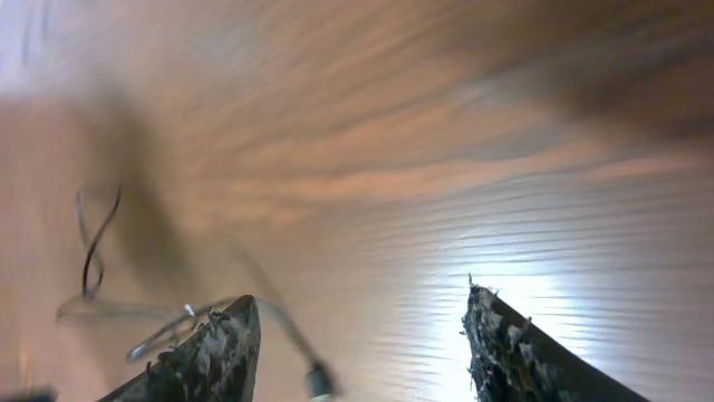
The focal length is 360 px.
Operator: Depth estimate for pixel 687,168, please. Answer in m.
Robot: Close to 0.123 m.
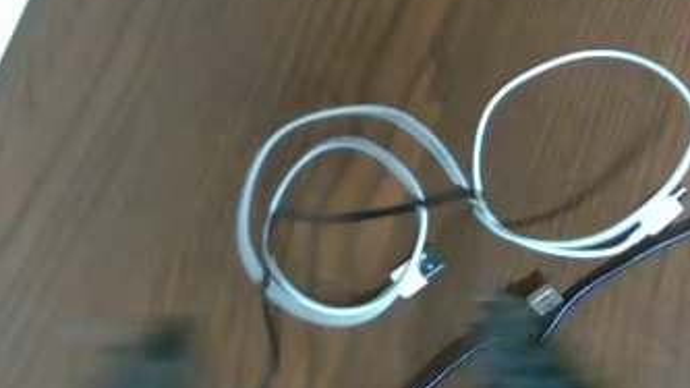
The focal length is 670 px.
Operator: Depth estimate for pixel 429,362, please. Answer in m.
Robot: Close to 0.331 m.
